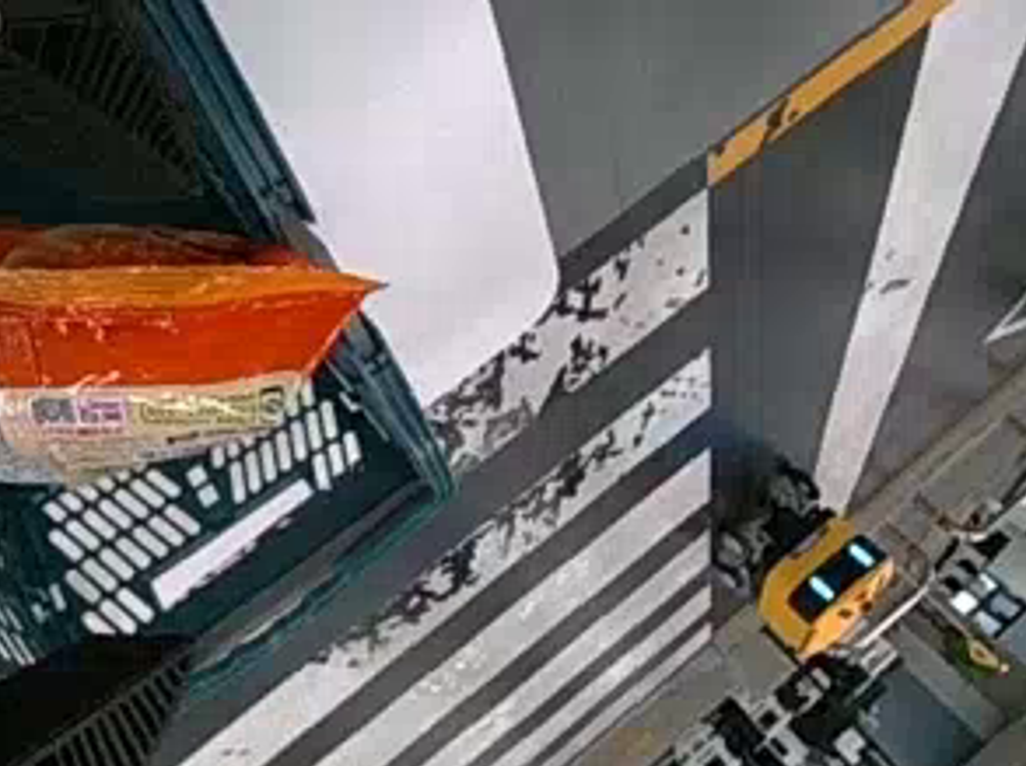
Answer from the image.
Can the hand, opened 120 centimetres, get around the yellow machine seen at (824, 582)? Return a boolean. -> True
For this image, determine the depth of the yellow machine seen at (824, 582). Answer in centimeters. Answer in a sentence. -> Along the camera's viewing axis, the yellow machine seen at (824, 582) is 377 centimetres out.
